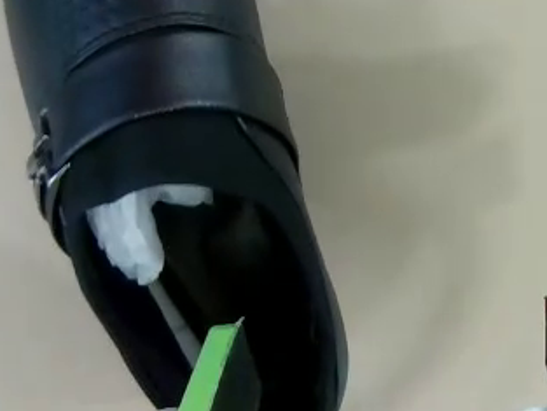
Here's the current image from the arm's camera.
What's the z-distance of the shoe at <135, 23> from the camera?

about 6.3 in

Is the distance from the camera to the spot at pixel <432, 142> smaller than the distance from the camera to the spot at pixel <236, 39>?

no

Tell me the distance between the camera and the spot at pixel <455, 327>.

about 11.0 in

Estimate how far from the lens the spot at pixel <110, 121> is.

about 6.0 in

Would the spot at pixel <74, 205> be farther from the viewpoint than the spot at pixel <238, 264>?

no

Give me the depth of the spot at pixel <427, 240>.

about 10.4 in

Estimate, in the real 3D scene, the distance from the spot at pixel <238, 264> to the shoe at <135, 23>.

about 2.9 in

